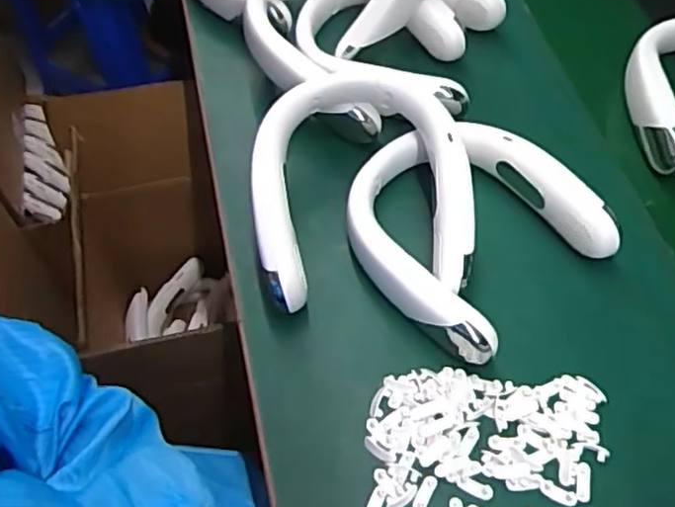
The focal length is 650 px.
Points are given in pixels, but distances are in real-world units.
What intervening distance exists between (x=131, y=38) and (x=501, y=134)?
3.590ft

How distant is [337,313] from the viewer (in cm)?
56.8

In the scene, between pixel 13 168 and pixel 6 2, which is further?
pixel 6 2

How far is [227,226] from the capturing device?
593mm

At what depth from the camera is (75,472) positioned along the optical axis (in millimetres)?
395

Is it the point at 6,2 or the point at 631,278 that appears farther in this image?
the point at 6,2

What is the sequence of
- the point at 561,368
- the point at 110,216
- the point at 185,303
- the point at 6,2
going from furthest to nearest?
the point at 6,2 → the point at 185,303 → the point at 110,216 → the point at 561,368

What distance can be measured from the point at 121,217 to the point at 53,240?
0.142 metres

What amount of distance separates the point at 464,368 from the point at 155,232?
2.480ft

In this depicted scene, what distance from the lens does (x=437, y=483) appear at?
0.493 m

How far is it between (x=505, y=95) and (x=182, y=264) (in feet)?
2.415

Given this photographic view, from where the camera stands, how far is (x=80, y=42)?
145.4 cm

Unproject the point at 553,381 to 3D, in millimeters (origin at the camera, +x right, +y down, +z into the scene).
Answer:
(178, 106, 537)

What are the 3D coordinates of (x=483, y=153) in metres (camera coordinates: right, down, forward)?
(0.141, -0.096, 0.628)

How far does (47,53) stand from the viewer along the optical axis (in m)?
1.452

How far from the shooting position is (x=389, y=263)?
543 mm

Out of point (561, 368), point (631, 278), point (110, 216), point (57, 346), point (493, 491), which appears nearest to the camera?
point (57, 346)

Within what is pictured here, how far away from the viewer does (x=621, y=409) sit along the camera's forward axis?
1.733ft

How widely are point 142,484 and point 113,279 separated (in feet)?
2.647

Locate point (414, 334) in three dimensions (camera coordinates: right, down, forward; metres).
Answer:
(0.065, 0.069, 0.554)

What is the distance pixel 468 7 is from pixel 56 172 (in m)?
0.780

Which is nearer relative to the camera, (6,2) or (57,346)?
(57,346)

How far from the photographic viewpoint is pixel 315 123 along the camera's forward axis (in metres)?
0.672
